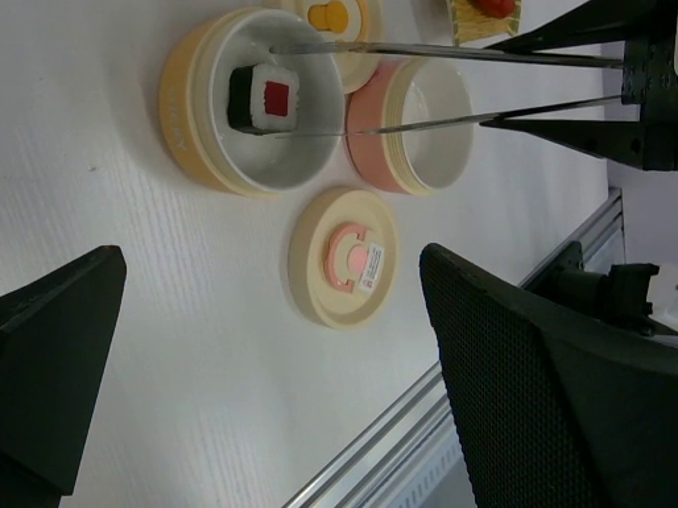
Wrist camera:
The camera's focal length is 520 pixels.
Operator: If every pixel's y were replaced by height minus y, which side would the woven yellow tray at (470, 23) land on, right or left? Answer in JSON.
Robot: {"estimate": "right"}
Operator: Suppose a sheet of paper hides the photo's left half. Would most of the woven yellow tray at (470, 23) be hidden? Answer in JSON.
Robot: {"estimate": "no"}
